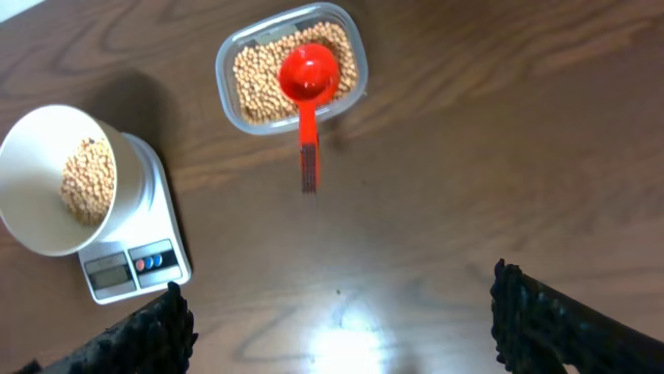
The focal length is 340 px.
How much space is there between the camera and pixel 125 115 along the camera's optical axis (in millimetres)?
474

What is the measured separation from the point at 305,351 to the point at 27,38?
0.616 m

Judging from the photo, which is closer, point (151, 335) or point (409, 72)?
point (151, 335)

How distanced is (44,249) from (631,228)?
0.634 meters

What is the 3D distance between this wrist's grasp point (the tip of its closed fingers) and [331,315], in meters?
0.337

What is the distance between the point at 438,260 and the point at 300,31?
300mm

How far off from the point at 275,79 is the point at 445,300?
31.7 cm

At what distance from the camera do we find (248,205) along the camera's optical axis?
434 millimetres

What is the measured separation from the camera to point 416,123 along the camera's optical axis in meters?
0.393

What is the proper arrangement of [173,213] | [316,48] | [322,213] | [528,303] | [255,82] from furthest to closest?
[173,213] → [322,213] → [255,82] → [316,48] → [528,303]

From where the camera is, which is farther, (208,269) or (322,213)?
(208,269)

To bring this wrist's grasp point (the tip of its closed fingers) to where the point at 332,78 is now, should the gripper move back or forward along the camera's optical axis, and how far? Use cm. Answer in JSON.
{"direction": "forward", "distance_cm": 25.2}

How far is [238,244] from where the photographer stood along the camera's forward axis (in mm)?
435

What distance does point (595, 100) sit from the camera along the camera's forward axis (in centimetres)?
35.6

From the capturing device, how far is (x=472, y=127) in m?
0.381

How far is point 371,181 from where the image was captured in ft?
1.320

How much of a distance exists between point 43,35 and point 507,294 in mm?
685

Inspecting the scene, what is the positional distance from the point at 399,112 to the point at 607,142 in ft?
0.719

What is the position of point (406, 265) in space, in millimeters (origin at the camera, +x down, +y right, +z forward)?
(93, 90, 392)

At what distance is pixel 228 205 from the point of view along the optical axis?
1.441 ft

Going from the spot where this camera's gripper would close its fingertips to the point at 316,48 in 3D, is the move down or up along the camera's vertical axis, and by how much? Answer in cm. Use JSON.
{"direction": "up", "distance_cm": 17.7}

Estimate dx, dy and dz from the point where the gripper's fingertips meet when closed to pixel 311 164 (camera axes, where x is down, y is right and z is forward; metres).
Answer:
(-0.055, -0.017, 0.241)

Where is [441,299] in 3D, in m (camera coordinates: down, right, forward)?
(0.130, 0.129, 0.383)

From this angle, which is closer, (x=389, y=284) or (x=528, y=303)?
(x=528, y=303)

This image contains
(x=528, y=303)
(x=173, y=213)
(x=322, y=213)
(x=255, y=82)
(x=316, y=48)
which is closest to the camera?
(x=528, y=303)

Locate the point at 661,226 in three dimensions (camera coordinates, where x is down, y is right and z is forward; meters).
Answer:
(0.042, 0.339, 0.341)

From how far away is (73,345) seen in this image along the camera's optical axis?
0.485 metres
